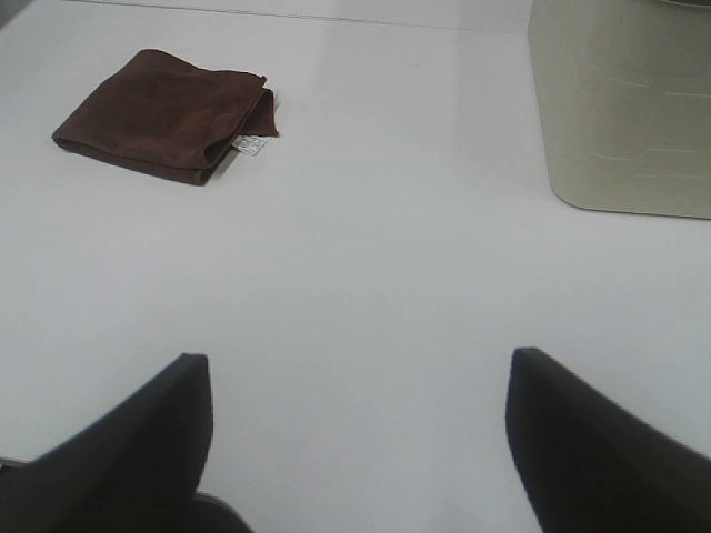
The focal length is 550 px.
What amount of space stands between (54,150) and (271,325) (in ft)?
0.987

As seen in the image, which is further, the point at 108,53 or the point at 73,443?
the point at 108,53

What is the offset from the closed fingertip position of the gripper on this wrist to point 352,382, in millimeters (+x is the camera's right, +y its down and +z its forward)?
(-2, 63, 265)

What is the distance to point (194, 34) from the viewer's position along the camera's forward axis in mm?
674

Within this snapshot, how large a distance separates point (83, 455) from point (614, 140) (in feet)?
1.408

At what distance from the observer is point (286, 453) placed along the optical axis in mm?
355

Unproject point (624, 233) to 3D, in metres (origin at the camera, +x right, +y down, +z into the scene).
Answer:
(0.226, -0.012, 0.471)

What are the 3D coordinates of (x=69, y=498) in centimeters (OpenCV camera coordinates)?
(-3.5, 3.0, 6.8)

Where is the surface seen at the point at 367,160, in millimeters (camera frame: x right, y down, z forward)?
(11, -83, 532)

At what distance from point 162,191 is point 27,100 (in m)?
0.219

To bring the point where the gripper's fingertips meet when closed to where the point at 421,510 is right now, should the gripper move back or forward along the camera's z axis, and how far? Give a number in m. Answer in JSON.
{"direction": "forward", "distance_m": 0.213}

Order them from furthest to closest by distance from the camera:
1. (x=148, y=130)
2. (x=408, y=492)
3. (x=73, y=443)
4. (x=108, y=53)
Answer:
(x=108, y=53), (x=148, y=130), (x=408, y=492), (x=73, y=443)

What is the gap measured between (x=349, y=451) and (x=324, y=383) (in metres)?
0.049

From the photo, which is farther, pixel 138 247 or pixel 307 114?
pixel 307 114

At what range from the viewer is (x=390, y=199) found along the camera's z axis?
1.636ft

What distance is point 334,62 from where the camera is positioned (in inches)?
25.03

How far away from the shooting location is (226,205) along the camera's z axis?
19.46 inches

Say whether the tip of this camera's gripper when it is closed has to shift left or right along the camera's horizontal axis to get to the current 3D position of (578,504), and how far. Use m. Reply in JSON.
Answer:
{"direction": "right", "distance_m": 0.035}

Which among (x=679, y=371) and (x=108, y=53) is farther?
(x=108, y=53)

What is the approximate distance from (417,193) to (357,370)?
0.183 metres

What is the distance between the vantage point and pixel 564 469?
3.71 inches

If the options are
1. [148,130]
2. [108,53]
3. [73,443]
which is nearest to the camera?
[73,443]

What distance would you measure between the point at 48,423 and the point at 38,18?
1.825 ft

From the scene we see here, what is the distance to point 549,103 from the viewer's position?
1.718 ft

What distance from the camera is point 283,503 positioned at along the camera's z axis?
337 mm

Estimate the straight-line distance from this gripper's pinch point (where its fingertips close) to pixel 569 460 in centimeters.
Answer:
4.5

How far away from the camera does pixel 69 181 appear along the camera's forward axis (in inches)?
20.25
